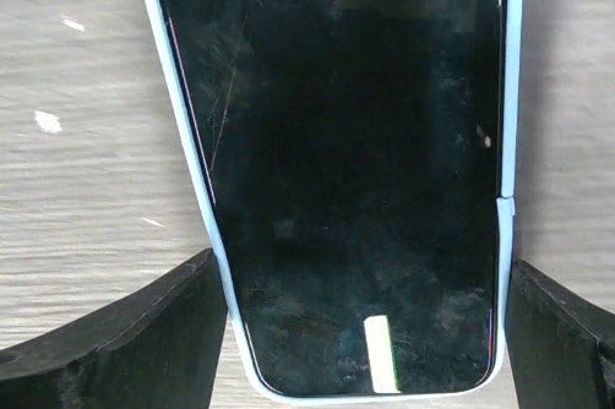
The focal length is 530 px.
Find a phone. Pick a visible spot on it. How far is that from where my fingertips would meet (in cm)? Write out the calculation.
Where the fingertips would meet: at (365, 270), depth ≈ 14.9 cm
Phone: at (336, 18), depth ≈ 11.0 cm
Forward = object depth - fingertip depth = 11.0 - 14.9 = -3.9 cm
Right of the fingertips ≈ -0.5 cm
Down from the fingertips ≈ -5.7 cm
Distance = √(forward² + right² + down²) = √((-3.9)² + (-0.5)² + (-5.7)²) = 6.9 cm
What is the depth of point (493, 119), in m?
0.119
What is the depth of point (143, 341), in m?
0.090
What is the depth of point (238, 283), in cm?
14.2
